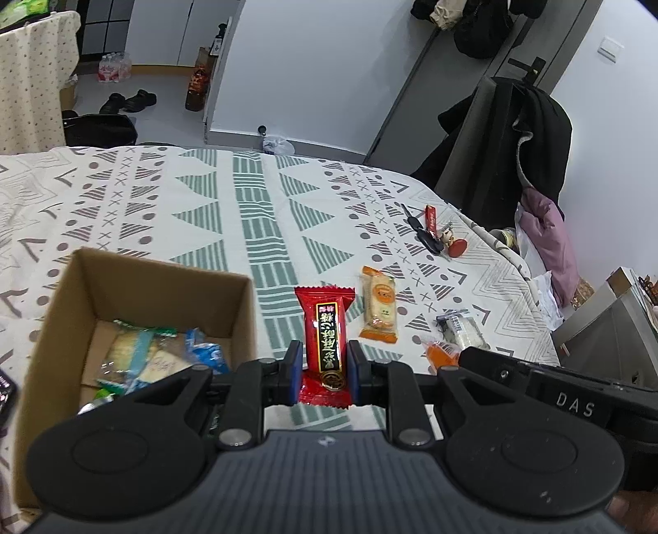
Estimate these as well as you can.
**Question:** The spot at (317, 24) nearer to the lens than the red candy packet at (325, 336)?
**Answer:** nope

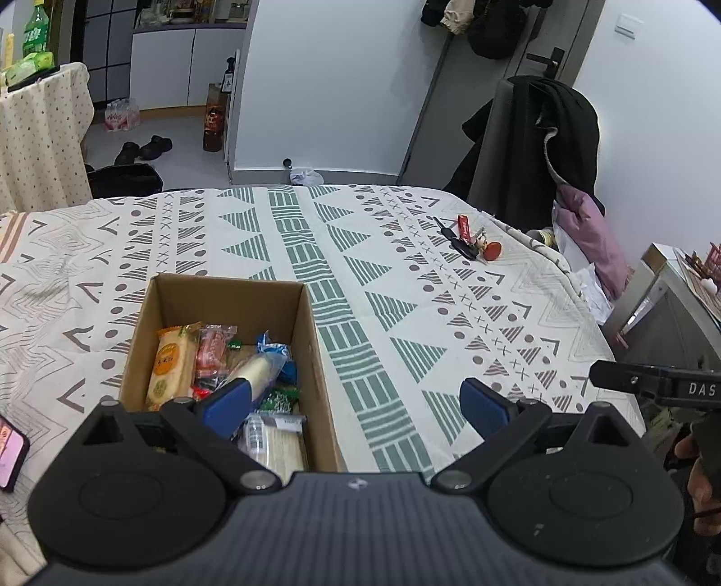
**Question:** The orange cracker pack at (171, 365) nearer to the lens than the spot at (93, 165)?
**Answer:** yep

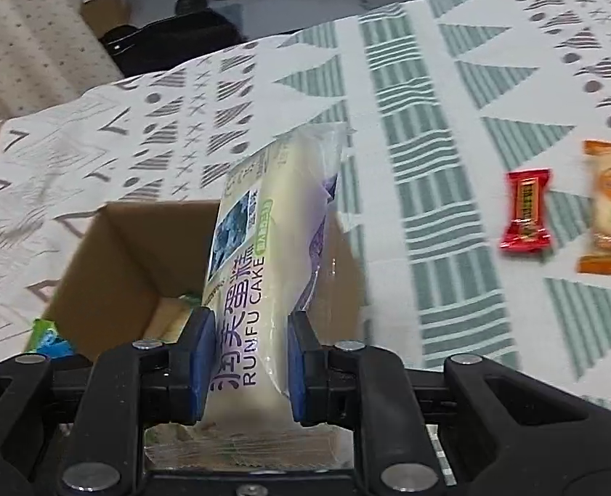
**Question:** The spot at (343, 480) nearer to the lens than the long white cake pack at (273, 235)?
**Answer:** yep

